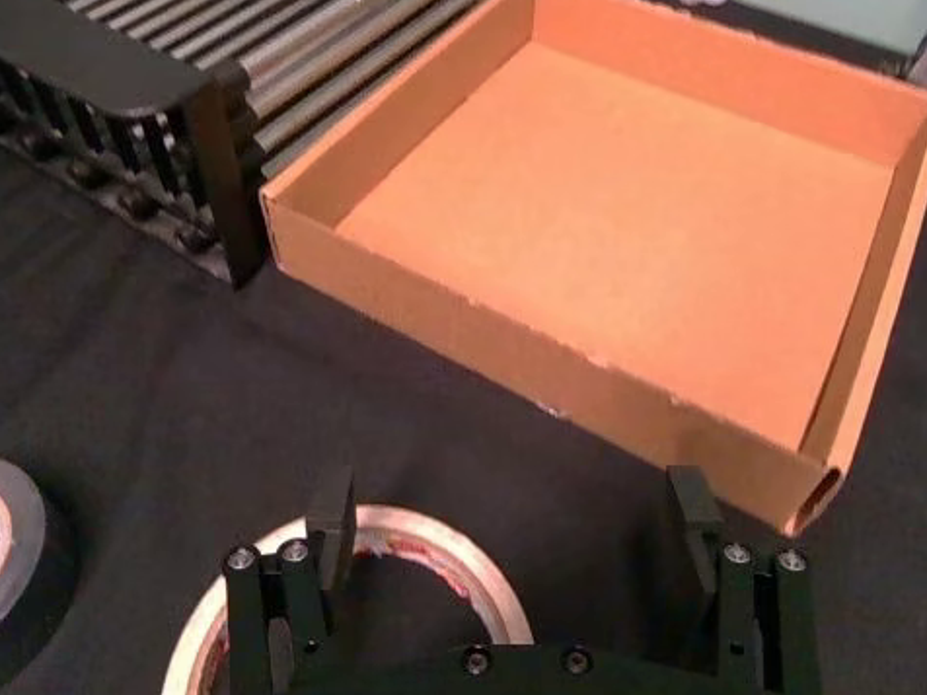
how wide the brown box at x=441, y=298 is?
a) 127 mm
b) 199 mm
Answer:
b
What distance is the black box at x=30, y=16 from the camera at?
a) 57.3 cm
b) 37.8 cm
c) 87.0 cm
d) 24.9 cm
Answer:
d
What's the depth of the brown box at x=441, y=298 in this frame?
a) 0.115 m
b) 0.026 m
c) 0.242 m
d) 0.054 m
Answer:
c
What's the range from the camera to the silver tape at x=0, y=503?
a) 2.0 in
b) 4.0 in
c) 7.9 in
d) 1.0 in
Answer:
c
